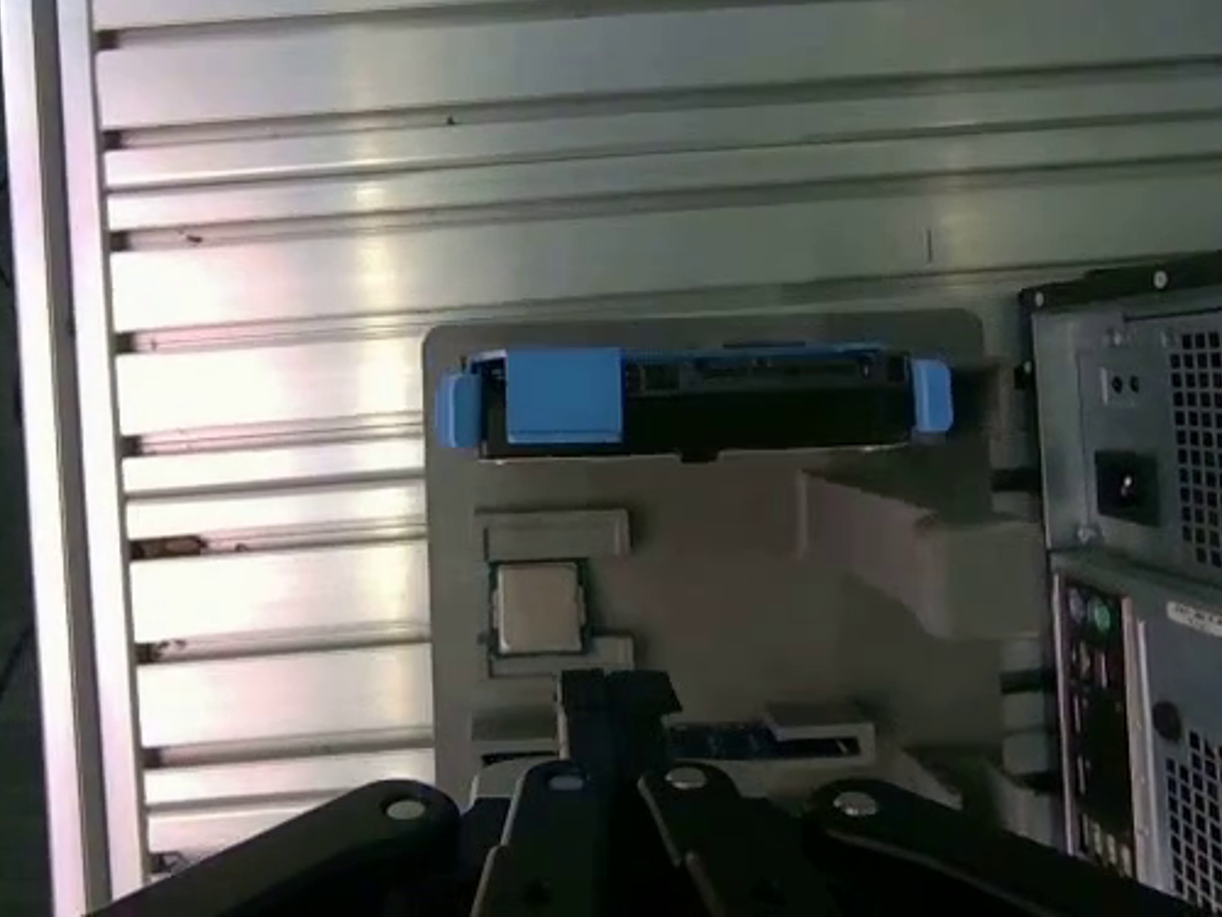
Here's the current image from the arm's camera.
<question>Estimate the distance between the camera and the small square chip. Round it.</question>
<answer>Around 14 inches.</answer>
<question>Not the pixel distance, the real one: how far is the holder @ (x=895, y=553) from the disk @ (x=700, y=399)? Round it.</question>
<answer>Just about 3 inches.</answer>
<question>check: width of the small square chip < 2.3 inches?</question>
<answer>yes</answer>
